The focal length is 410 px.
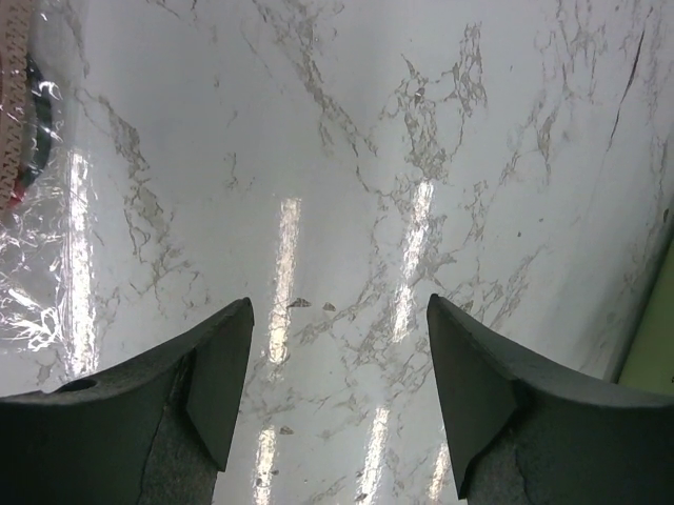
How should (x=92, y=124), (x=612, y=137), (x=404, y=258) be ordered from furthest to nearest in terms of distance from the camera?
1. (x=612, y=137)
2. (x=404, y=258)
3. (x=92, y=124)

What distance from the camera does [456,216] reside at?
0.277 m

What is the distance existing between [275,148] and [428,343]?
178 millimetres

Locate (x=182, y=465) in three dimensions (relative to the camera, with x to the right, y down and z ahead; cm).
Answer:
(-3.4, 4.4, 8.6)

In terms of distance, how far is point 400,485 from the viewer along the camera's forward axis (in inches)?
13.35

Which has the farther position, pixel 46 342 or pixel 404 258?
pixel 404 258

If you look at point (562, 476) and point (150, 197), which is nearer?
point (562, 476)

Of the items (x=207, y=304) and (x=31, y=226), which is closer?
(x=31, y=226)

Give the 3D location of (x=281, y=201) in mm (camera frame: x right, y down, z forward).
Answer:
(-33, -28, 224)

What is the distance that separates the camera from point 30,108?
166 millimetres

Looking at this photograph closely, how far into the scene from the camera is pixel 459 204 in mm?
275

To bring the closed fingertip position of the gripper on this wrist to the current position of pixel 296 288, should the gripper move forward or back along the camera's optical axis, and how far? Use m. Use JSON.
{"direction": "forward", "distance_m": 0.094}

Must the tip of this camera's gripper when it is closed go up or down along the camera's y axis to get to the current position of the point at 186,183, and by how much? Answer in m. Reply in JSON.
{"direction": "up", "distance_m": 0.053}

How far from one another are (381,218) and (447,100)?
0.081m

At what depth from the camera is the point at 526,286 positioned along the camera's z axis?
328 millimetres

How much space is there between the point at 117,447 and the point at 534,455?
65 mm

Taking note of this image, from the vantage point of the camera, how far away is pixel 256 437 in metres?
0.264

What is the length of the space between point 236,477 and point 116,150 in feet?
0.695

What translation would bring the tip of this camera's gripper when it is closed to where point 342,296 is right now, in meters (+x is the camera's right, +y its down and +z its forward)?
(0.001, 0.008, 0.109)

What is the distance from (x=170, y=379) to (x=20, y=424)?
3.5 centimetres

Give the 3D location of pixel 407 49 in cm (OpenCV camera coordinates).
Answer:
(3.5, -11.3, 22.7)

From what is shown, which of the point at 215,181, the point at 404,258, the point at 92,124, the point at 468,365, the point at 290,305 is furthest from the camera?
the point at 404,258

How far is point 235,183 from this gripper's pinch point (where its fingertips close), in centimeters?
9.8

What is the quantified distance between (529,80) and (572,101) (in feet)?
0.152

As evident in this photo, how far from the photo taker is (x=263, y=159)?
21.3 centimetres

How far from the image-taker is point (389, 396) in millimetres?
302

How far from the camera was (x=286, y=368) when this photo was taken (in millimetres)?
258
